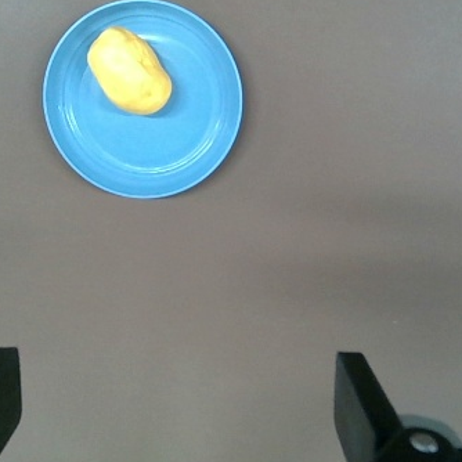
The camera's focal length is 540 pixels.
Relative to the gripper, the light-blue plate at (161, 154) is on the left.
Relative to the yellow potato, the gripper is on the right.
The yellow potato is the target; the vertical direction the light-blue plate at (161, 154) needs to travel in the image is up.
